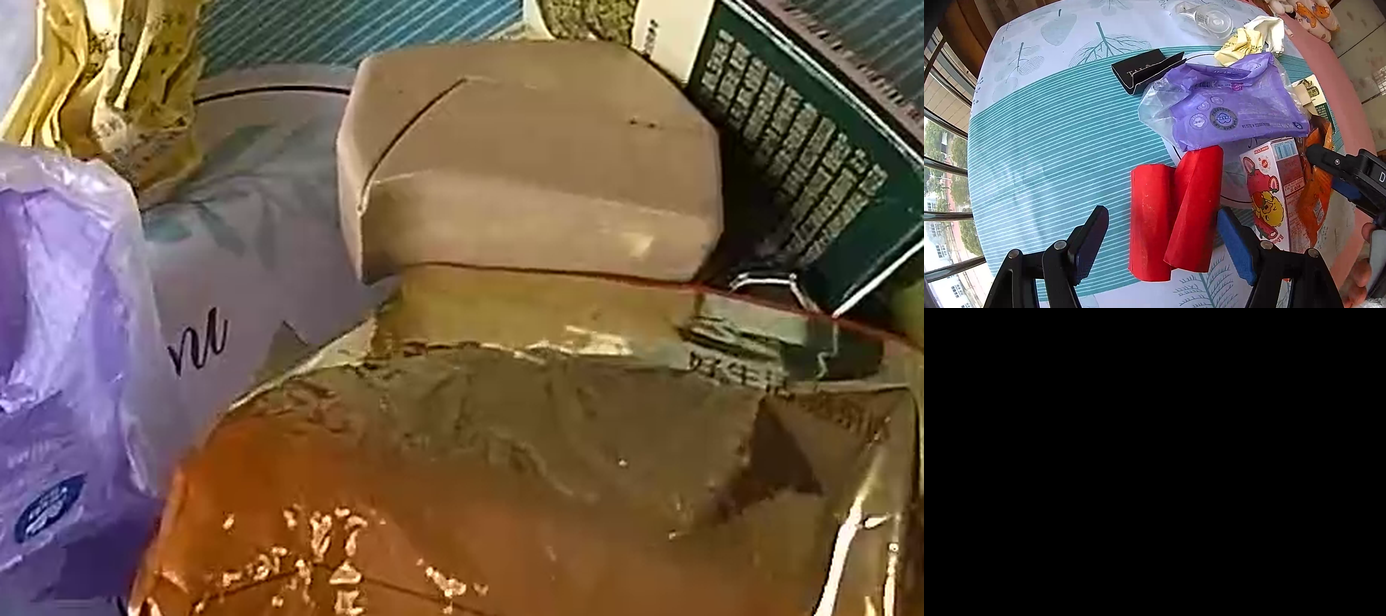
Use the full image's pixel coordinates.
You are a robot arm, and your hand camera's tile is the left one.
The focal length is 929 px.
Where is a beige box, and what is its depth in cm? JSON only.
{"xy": [538, 168], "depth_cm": 13.6}
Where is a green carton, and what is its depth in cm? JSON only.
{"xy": [780, 91], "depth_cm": 12.9}
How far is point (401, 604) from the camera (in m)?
0.109
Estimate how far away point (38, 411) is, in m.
0.160
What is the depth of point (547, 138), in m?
0.138
